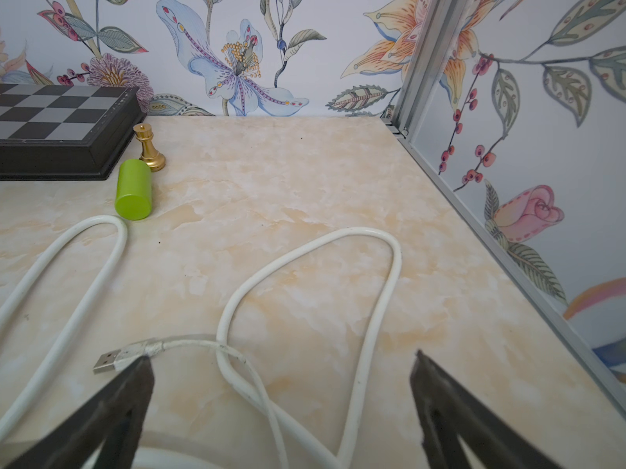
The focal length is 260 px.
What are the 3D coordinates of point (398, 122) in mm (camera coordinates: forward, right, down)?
(506, 155, -195)

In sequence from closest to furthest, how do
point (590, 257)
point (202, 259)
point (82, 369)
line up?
point (82, 369)
point (202, 259)
point (590, 257)

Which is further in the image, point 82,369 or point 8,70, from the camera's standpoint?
point 8,70

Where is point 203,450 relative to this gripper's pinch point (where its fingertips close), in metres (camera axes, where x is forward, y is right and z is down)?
(0.038, -0.046, 0.058)

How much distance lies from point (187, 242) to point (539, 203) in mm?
373

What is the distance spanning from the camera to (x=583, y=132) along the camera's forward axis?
0.280 metres

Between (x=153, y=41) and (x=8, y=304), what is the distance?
34.9 centimetres

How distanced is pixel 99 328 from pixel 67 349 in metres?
0.019

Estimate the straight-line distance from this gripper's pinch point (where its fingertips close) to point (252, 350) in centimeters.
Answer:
8.5

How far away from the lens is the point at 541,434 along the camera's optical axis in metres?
0.176

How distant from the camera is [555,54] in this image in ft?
0.975

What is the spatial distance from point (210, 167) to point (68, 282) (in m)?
0.178

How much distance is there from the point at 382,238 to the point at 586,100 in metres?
0.226

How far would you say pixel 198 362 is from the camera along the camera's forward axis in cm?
16.2

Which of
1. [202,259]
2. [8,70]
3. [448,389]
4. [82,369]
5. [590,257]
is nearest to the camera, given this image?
[448,389]

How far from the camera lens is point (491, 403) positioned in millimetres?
182

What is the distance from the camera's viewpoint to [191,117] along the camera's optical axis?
383mm

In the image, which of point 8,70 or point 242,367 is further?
point 8,70

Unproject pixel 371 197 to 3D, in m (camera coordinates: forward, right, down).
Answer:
(0.309, 0.065, -0.041)

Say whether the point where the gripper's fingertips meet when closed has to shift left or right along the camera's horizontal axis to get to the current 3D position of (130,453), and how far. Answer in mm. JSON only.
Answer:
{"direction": "left", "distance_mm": 46}

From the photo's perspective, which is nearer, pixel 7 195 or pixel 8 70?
pixel 7 195

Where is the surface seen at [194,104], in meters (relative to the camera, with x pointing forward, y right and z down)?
(0.405, -0.196, -0.200)

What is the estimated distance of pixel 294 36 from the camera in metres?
0.379

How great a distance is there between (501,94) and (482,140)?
5.2 centimetres

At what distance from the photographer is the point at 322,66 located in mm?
417

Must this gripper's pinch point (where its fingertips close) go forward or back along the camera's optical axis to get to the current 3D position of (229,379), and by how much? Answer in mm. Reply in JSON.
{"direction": "forward", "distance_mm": 60}

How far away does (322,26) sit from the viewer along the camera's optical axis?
380 millimetres
